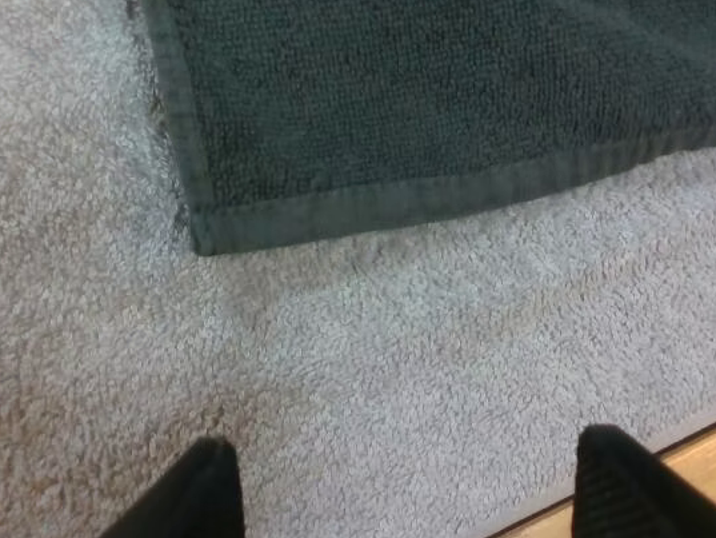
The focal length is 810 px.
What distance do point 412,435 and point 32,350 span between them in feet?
0.35

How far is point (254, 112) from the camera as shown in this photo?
0.23 metres

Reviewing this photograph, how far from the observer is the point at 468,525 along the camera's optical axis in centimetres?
24.3

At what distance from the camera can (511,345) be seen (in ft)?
0.81

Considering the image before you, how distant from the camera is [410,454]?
9.36 inches

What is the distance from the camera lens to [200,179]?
0.724ft

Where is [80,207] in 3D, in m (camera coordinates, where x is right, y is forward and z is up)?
(-0.071, 0.212, 0.016)

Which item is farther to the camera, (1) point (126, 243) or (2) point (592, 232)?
(2) point (592, 232)

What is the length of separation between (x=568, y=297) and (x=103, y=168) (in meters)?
0.14

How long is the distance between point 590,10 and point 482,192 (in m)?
0.07

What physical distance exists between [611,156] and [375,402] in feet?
0.35

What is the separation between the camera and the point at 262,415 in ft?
0.74

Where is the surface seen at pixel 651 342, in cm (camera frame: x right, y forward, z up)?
(9.5, 26.2, -2.4)

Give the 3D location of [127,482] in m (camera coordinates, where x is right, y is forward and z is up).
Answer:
(-0.060, 0.215, -0.056)

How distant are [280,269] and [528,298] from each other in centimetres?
7.8

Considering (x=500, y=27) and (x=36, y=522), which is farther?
(x=500, y=27)

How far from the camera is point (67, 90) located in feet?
0.69

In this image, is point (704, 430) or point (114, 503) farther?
point (704, 430)

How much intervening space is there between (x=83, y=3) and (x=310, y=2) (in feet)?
0.20

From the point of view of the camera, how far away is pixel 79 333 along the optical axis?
21.2 centimetres

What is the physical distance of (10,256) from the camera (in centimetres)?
20.7
